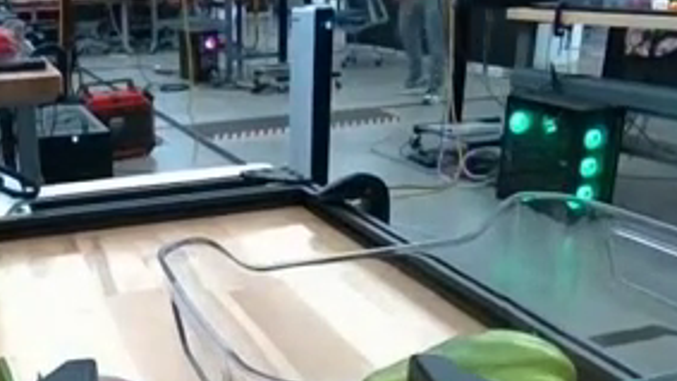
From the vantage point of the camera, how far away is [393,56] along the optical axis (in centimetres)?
475.6

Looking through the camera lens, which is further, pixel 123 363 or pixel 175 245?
pixel 175 245

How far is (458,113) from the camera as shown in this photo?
3.879 m

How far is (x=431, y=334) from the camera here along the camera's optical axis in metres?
0.537

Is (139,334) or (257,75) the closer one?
(139,334)

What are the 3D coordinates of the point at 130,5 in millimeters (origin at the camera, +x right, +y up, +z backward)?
(-1150, 1024, -4284)

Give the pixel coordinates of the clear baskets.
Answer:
[230,365]

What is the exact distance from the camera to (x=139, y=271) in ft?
2.009

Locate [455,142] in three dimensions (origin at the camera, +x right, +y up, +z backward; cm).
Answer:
(52.1, 21.5, -387.0)

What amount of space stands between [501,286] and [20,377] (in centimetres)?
36.9

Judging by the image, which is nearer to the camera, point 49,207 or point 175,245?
point 175,245

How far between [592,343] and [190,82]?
3.889m

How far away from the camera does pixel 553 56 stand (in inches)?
134.58

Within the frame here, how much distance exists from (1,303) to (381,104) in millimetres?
4006

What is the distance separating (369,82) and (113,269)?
4178 millimetres

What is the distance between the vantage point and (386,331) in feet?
1.742

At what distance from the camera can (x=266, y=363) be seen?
475 millimetres

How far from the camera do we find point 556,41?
3417 mm
